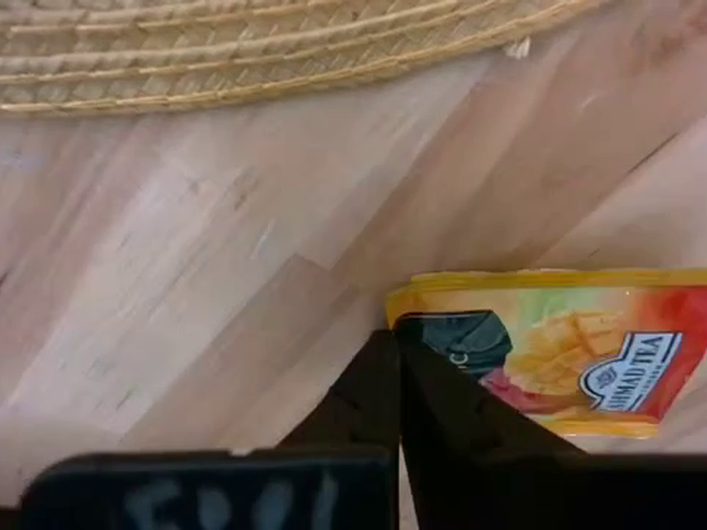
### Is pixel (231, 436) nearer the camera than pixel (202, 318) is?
nope

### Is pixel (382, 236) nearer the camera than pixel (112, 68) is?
nope

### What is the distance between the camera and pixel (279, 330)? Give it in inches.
3.4 inches

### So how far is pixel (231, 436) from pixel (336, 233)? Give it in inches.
2.7 inches

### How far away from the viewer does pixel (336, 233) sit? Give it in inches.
2.8 inches

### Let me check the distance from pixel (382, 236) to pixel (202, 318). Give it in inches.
1.4 inches

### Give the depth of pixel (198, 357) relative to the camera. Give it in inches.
3.6 inches

